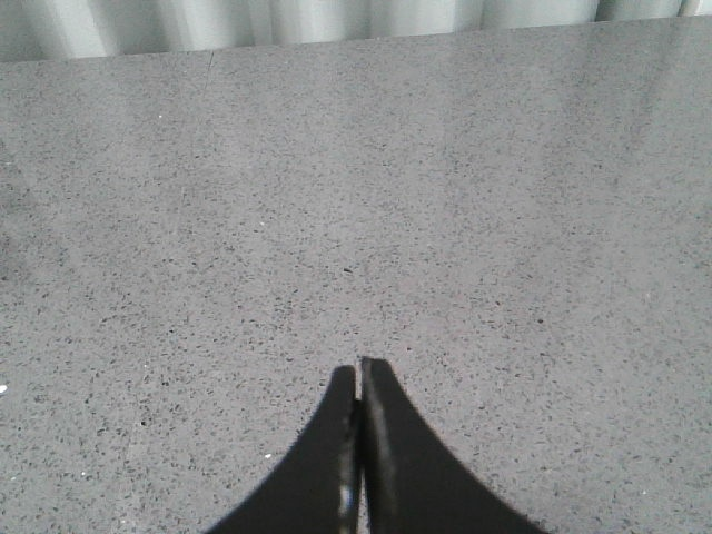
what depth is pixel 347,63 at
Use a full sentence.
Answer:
The z-distance from the camera to pixel 347,63 is 591 mm.
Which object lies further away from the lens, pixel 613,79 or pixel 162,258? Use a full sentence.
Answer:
Comparing pixel 613,79 with pixel 162,258, the object at greater depth is pixel 613,79.
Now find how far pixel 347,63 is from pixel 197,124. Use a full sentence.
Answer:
As the crow flies, pixel 197,124 to pixel 347,63 is 181 mm.
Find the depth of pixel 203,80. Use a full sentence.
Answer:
From the lens, pixel 203,80 is about 569 mm away.
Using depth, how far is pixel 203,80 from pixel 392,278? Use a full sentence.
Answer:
Measured in 3D, the distance from pixel 203,80 to pixel 392,278 is 336 mm.
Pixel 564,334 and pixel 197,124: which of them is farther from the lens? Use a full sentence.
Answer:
Of pixel 564,334 and pixel 197,124, the more remote from the camera is pixel 197,124.
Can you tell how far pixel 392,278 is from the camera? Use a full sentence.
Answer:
As far as I can tell, pixel 392,278 is 365 mm from the camera.
